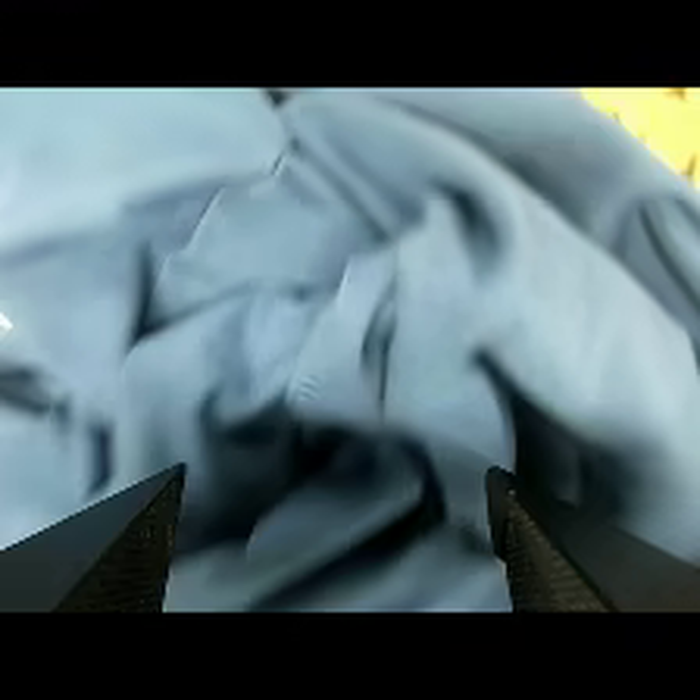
camera range to the point at <20, 167> (centimetres) = 21.0
lens-to-point at <114, 151> distance (centimetres) = 21.0
the point at <42, 245> camera depth (centimetres) = 21.4
the point at <98, 335> depth from viewpoint (centimetres) = 21.7
the point at <42, 117> depth value (centimetres) = 20.8
